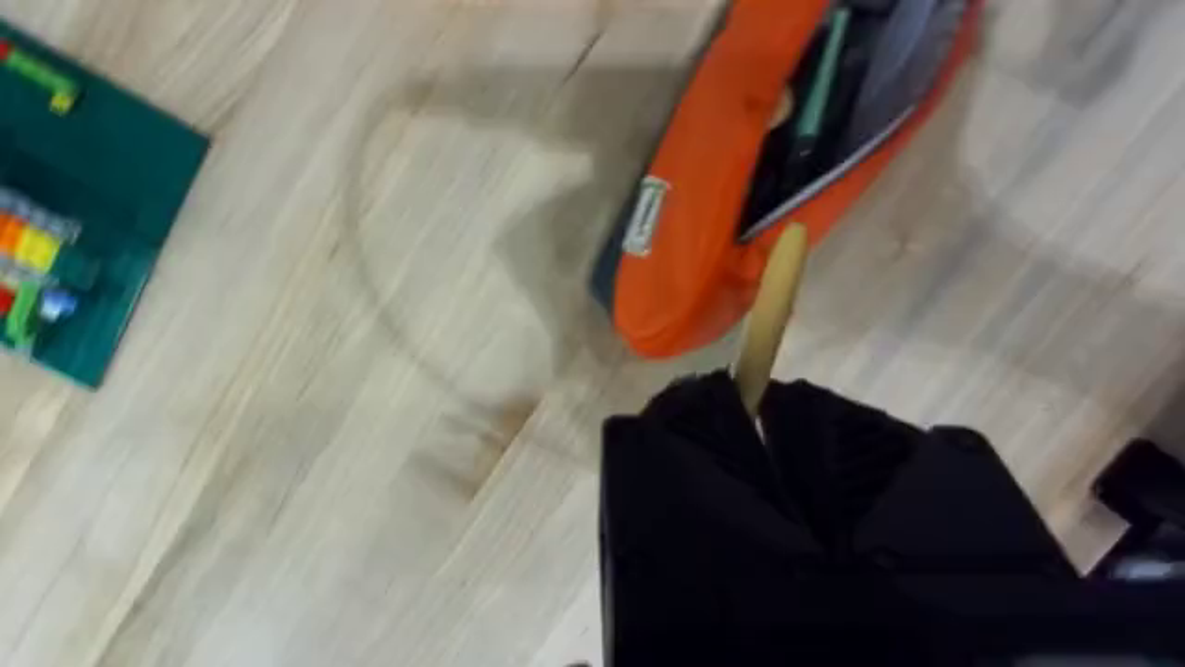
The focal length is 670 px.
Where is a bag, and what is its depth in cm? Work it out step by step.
Location: (686, 204)
Edge pixels: (684, 93), (849, 203)
Span in the image = sqrt((849 - 684)^2 + (203 - 93)^2) = 198 px
Real span ≈ 9.2 cm
Distance from the camera = focal length * real span / span in the image = 670 * 9.2 / 198 = 31.1 cm
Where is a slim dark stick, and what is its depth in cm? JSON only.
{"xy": [817, 97], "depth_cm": 34.0}
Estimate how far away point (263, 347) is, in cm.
39.0
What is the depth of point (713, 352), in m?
0.40
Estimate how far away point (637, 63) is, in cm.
36.5
